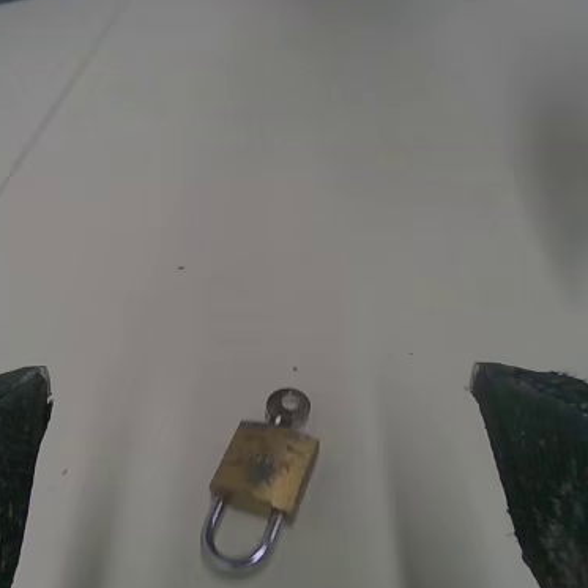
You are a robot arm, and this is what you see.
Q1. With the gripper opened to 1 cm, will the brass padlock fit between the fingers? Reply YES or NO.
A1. NO.

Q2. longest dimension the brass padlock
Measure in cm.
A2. 5.7 cm.

